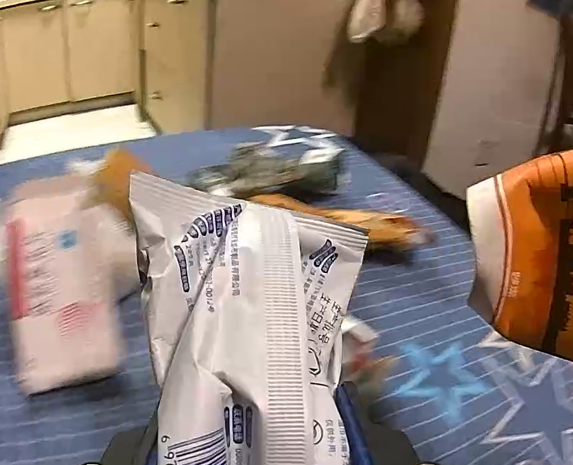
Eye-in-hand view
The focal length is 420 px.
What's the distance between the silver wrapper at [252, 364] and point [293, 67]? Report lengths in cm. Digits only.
121.3
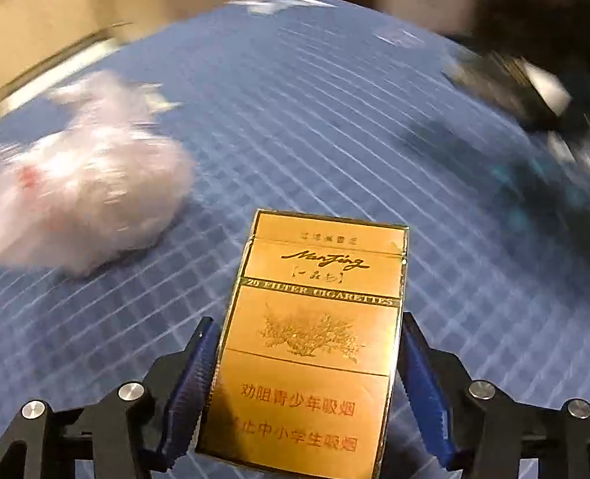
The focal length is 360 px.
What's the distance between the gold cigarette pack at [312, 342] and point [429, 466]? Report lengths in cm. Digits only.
7.8
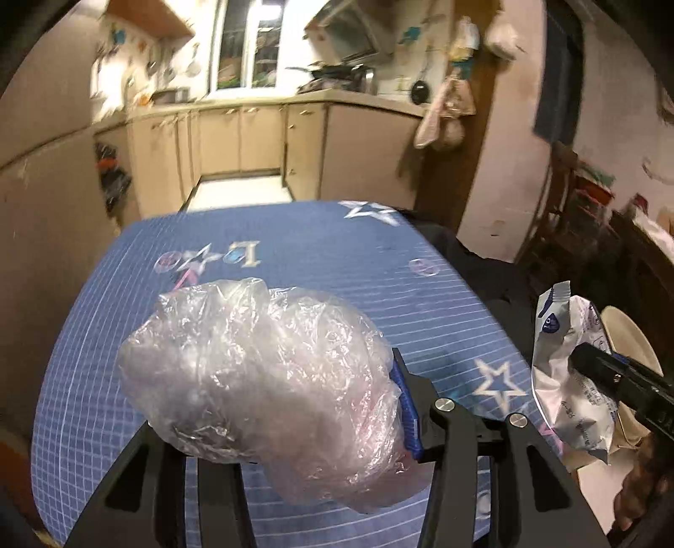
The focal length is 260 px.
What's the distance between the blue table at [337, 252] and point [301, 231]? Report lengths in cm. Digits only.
8.3
